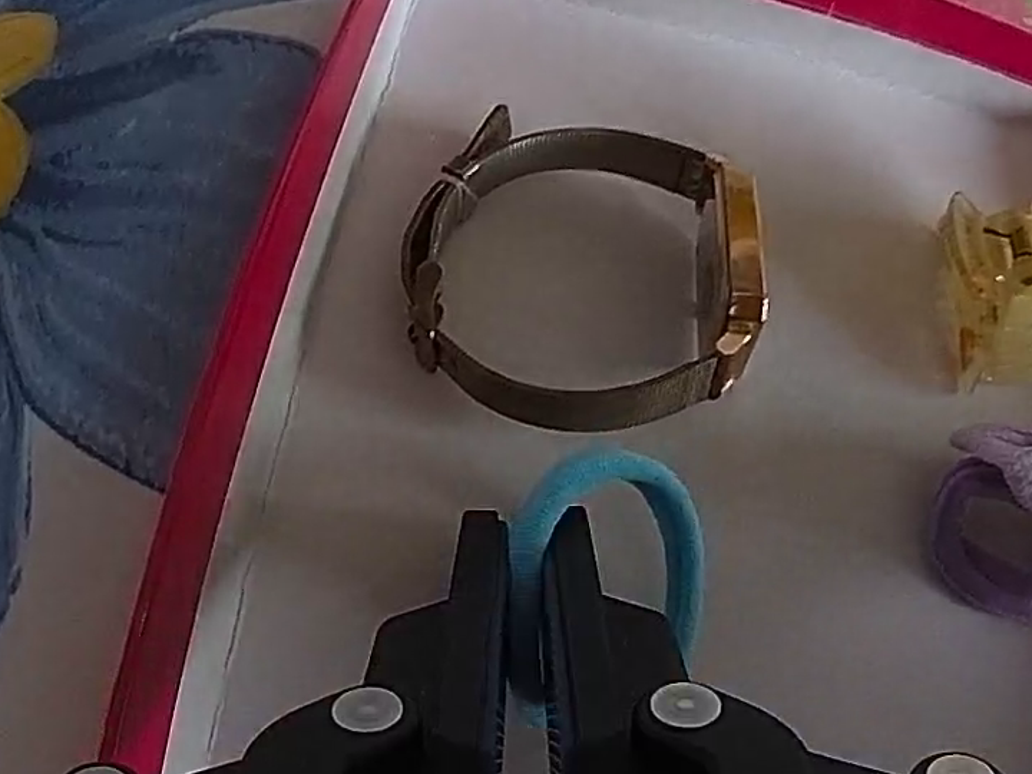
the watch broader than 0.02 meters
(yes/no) Yes.
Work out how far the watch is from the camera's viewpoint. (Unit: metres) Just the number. 0.135
